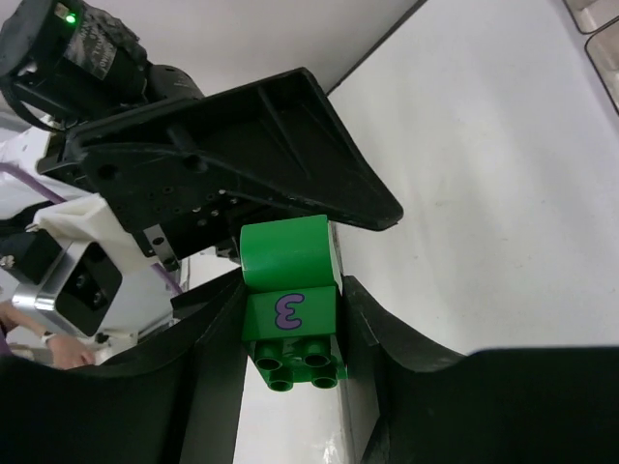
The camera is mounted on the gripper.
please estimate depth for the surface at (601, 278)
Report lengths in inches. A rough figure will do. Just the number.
11

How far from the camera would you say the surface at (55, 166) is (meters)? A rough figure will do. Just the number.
0.28

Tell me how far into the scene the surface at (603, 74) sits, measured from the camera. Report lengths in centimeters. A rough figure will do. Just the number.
28

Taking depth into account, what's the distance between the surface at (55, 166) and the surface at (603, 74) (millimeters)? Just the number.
409

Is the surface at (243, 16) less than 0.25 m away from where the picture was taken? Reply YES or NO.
NO.

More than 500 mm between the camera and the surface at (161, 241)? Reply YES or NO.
NO.

